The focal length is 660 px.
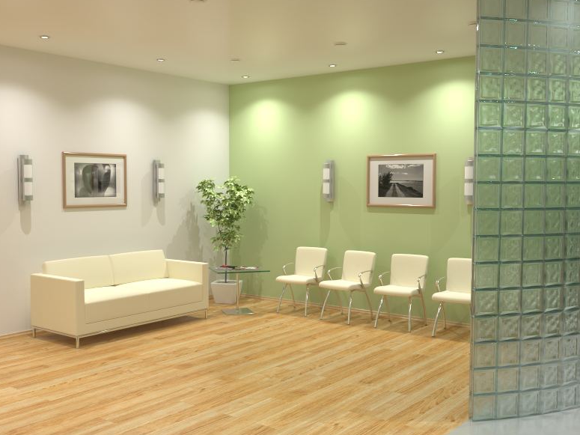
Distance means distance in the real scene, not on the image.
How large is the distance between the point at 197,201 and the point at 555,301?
19.7 ft

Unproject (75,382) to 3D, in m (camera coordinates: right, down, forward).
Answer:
(-1.93, 1.49, 5.92)

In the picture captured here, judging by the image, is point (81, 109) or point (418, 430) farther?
point (81, 109)

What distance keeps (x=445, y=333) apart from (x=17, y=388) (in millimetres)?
4820

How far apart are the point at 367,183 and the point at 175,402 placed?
15.2ft

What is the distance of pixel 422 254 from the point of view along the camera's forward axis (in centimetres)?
867

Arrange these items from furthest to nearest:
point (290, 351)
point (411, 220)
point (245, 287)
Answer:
point (245, 287)
point (411, 220)
point (290, 351)

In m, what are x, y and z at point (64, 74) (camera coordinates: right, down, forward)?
(-2.77, -1.76, 8.09)

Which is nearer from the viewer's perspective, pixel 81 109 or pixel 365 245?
pixel 81 109

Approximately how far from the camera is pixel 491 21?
4.90 meters

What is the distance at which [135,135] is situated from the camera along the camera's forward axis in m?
9.03

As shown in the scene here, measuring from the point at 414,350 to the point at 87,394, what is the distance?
345 cm

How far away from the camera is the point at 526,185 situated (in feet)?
16.6

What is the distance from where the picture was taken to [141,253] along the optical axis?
8.75 meters

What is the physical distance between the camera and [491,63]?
493 cm

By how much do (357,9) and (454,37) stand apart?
1.63 meters

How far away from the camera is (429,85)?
852cm

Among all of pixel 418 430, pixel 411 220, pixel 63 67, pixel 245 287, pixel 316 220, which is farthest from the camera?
pixel 245 287

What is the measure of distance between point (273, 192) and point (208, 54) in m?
2.71

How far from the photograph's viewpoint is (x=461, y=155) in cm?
831

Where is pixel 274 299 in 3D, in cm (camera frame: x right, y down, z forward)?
(-24, 126, 1013)

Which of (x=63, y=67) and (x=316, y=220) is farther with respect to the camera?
(x=316, y=220)

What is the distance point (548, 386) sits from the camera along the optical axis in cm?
523
